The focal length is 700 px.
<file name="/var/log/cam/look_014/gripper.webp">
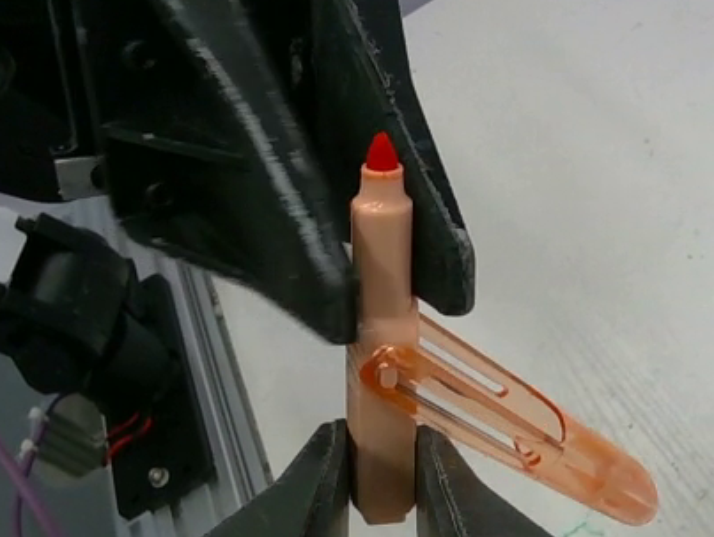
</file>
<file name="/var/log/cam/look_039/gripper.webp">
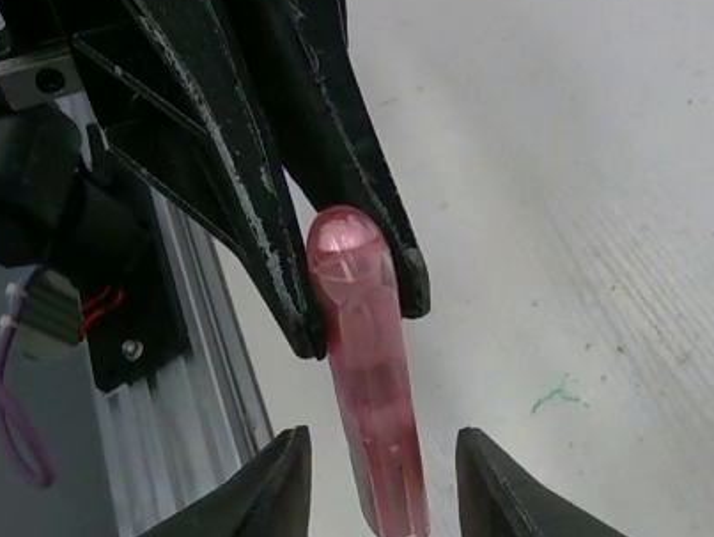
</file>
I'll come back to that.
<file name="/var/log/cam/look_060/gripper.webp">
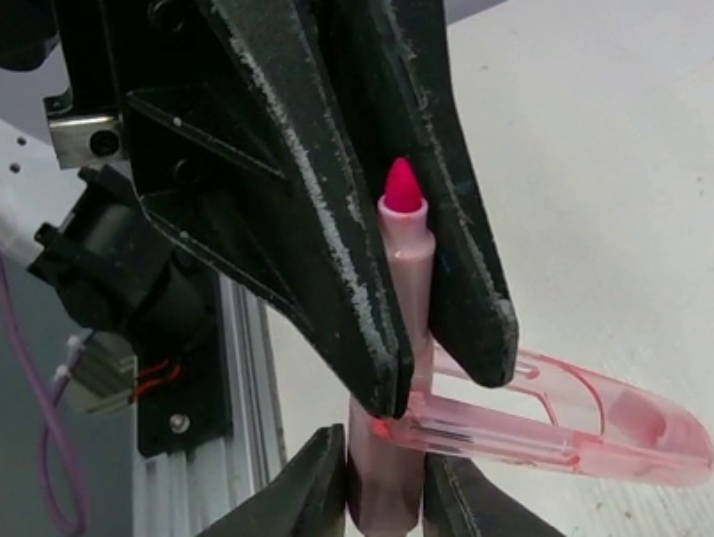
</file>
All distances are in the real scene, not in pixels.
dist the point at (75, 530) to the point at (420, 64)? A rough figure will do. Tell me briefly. About 18 in, straight-line.
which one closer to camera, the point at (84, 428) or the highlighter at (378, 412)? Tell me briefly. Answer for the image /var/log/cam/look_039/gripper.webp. Should be the highlighter at (378, 412).
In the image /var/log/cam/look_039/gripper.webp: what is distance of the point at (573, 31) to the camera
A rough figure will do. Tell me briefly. Approximately 17 in.
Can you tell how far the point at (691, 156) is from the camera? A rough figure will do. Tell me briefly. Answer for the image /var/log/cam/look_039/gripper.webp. Roughly 14 in.
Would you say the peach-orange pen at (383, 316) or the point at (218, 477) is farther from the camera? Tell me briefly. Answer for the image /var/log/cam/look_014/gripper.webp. The point at (218, 477), I'd say.
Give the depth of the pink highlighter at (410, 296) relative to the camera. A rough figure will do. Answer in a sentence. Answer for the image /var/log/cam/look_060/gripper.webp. It's roughly 4 in from the lens.
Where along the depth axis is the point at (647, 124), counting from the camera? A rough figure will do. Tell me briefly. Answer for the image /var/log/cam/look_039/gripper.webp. Estimated at 15 in.
